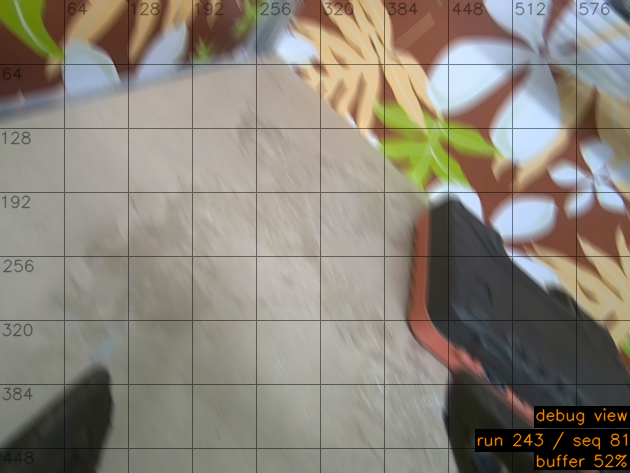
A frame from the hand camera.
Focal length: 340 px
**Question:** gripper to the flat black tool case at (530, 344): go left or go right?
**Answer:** Right.

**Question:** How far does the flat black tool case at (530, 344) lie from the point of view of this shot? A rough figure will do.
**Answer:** 12 inches.

